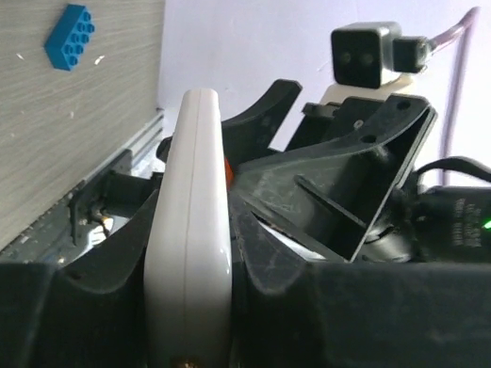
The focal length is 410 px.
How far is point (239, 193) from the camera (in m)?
0.18
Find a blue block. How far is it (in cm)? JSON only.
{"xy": [71, 36], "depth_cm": 40.3}
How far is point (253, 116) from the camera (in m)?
0.28
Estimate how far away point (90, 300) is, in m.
0.05
